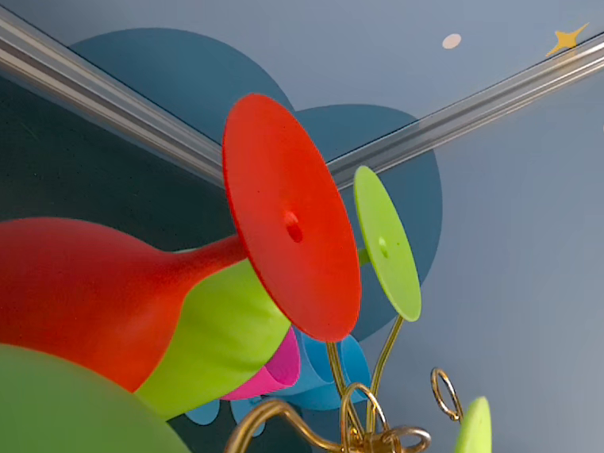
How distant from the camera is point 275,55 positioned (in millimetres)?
670

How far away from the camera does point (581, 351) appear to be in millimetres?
708

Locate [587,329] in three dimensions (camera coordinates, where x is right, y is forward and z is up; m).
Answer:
(0.419, 0.710, -0.138)

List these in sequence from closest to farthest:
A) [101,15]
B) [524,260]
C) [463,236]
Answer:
[101,15], [524,260], [463,236]

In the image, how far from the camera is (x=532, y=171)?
79.3cm

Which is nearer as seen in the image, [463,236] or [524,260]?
[524,260]

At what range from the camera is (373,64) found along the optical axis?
2.363 feet

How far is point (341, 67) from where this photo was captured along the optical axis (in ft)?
2.337

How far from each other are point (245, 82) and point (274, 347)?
0.465 metres

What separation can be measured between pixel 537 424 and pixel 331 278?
684mm

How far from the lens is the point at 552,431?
70.5 centimetres

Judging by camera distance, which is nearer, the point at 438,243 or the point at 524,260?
the point at 524,260

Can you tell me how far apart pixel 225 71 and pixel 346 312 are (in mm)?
534

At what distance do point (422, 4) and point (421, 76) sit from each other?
0.443 ft

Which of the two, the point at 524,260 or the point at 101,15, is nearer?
the point at 101,15

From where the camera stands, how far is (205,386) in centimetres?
28.3

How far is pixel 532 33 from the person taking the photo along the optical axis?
2.373 ft

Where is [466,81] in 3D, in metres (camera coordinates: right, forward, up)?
(0.243, 0.797, 0.191)

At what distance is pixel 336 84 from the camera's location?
29.16 inches

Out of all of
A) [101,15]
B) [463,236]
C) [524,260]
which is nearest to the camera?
[101,15]

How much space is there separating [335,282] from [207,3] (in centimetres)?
46.2

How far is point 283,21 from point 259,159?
48.9 centimetres

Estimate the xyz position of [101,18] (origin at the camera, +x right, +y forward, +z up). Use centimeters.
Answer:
(-16.9, 58.2, 16.4)
